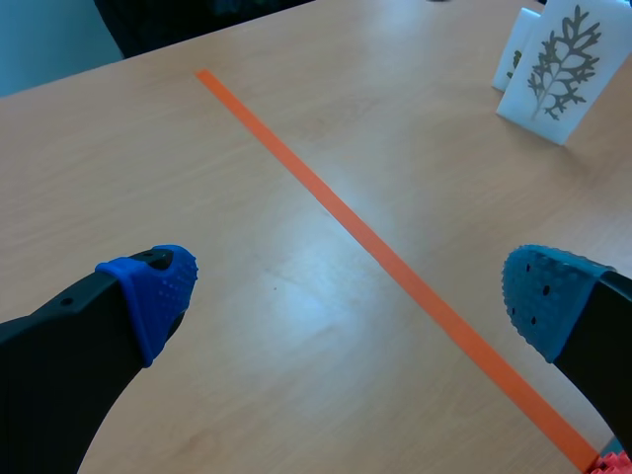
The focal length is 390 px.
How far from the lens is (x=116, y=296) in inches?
3.25

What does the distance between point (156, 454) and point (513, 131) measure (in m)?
0.481

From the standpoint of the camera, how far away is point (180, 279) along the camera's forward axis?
0.101 m

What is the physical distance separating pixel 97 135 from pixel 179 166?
116 millimetres

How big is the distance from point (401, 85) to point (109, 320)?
1.663 feet

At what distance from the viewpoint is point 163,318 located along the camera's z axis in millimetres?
97

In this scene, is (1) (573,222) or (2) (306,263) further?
(1) (573,222)

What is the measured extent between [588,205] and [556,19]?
0.617ft

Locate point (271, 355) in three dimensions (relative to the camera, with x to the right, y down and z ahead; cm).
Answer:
(-3.8, 8.6, 30.2)

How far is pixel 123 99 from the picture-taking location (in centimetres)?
48.3

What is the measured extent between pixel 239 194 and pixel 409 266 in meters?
0.182

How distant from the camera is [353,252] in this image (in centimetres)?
35.7

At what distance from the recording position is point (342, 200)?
392mm

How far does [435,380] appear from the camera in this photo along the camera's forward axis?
0.292 meters

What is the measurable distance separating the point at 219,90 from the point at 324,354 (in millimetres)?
367

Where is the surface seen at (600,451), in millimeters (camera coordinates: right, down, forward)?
(194, 143, 265)

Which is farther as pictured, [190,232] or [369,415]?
[190,232]

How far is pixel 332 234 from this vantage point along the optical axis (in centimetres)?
36.8

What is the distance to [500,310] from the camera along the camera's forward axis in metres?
0.326

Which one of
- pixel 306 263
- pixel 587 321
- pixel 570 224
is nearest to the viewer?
pixel 587 321

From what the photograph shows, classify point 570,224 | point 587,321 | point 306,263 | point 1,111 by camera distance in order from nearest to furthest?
1. point 587,321
2. point 306,263
3. point 570,224
4. point 1,111

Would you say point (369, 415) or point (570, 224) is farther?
point (570, 224)

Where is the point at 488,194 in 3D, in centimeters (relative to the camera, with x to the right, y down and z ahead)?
(17.5, -5.3, 40.1)
